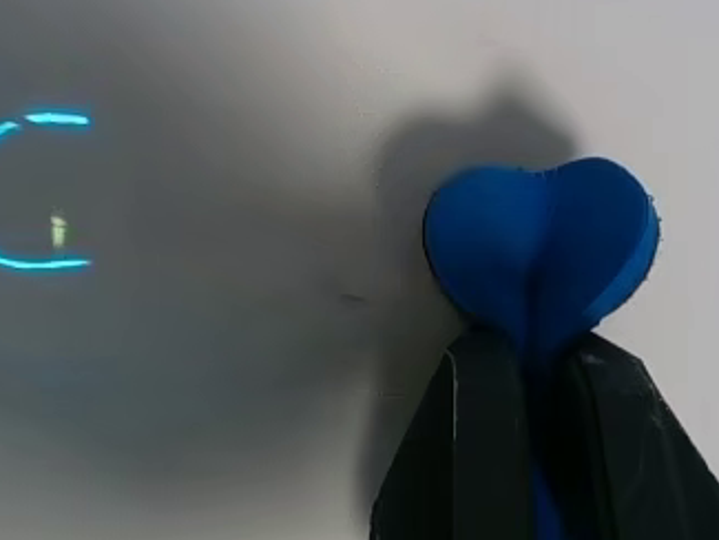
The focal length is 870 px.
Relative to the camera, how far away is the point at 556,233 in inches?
4.68

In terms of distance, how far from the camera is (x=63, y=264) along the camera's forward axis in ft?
0.402

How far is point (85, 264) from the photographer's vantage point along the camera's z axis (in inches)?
4.86

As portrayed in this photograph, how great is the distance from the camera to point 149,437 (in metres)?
0.129

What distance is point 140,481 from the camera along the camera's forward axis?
130 mm

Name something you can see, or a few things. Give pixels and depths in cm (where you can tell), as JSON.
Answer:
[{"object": "blue eraser", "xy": [543, 257], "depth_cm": 11.9}, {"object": "round blue logo", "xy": [18, 193]}]

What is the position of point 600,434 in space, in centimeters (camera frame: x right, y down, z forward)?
(2.6, 1.8, 9.3)

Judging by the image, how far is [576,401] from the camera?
0.100 m

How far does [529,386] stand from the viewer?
11.5 centimetres

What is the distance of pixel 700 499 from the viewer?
8.4 centimetres
